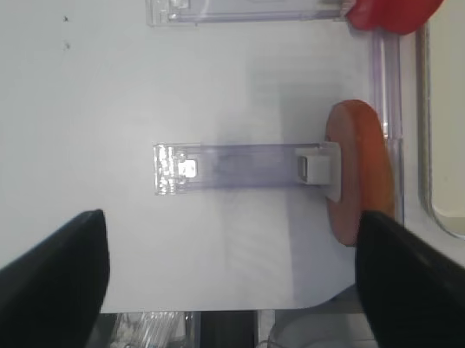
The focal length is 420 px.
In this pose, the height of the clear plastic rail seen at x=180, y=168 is 0.053 m.
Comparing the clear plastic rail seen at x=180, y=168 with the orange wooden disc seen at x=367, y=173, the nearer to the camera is the orange wooden disc.
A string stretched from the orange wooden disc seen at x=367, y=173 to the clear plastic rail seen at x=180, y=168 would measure 0.146 m.
